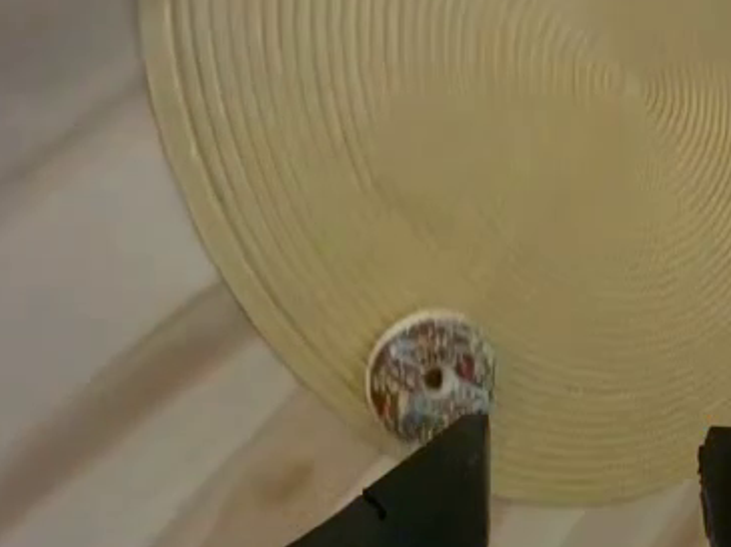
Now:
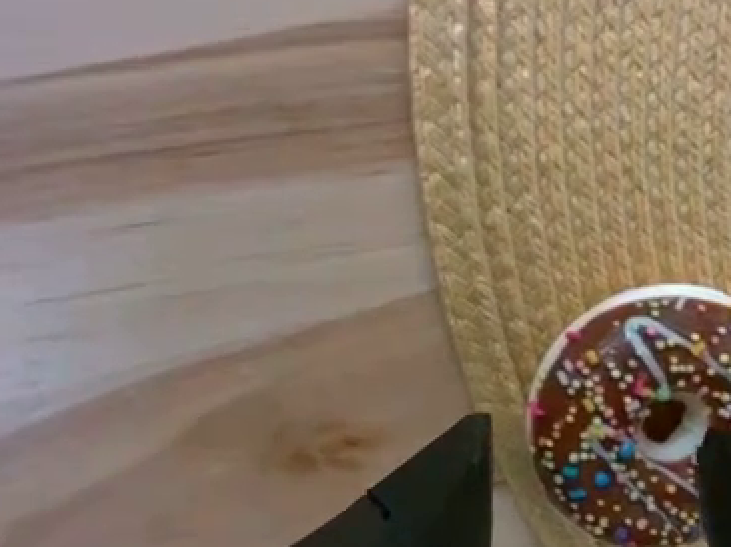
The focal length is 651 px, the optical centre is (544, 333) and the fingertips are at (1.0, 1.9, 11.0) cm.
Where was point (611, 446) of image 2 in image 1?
[413, 402]
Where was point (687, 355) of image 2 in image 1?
[422, 349]
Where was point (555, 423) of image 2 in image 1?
[385, 407]
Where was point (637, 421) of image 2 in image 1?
[418, 386]
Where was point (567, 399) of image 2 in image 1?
[384, 394]
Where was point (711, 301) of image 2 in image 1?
[419, 323]
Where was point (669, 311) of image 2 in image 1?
[404, 336]
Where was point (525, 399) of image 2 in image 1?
[368, 405]
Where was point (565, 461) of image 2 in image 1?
[398, 419]
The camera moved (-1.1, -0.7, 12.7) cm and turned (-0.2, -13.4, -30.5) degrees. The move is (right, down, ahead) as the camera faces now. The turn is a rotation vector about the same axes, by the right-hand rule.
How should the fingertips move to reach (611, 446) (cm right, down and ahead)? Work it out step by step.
Same point in image 1: (413, 402)
Lens distortion: small
Corrected for the turn = (413, 402) rotated by (0.2, 13.4, 30.5) degrees = (544, 363)
Disparity in y = 363 − 446 = -83 px
Pixels from centre = 363 − 333 = 30 px
Depth = (focal length × move down − pixels from centre × move ahead) ÷ disparity = (651 × (-0.7) − 30 × 12.7) ÷ (-83) = (-455.7 − 381) ÷ (-83) = -836.7 ÷ (-83) = 10.1 cm
Right of the camera = (x − centre x) × depth ÷ focal length = (611 − 544) × 10.1 ÷ 651 = 1.0 cm
Down from the camera = (y − centre y) × depth ÷ focal length = (446 − 333) × 10.1 ÷ 651 = 1.8 cm
From the fingertips = (right, down, depth) − fingertips = (1.0, 1.8, 10.1) − (1.0, 1.9, 11.0) = (0.0, -0.1, -0.9) cm
Would closing now pinch that exact spot? yes
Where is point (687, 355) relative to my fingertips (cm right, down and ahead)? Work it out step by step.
Same point in image 1: (422, 349)
Lens distortion: small
Corrected for the turn = (422, 349) rotated by (0.2, 13.4, 30.5) degrees = (578, 323)
Disparity in x = 578 − 687 = -109 px
Pixels from centre = 578 − 544 = 34 px
Depth = (focal length × move right − pixels from centre × move ahead) ÷ disparity = (651 × (-1.1) − 34 × 12.7) ÷ (-109) = (-716.1 − 431.8) ÷ (-109) = -1147.9 ÷ (-109) = 10.5 cm
Right of the camera = (x − centre x) × depth ÷ focal length = (687 − 544) × 10.5 ÷ 651 = 2.3 cm
Down from the camera = (y − centre y) × depth ÷ focal length = (355 − 333) × 10.5 ÷ 651 = 0.4 cm
From the fingertips = (right, down, depth) − fingertips = (2.3, 0.4, 10.5) − (1.0, 1.9, 11.0) = (1.3, -1.5, -0.5) cm
Would closing now pinch that exact spot? maybe
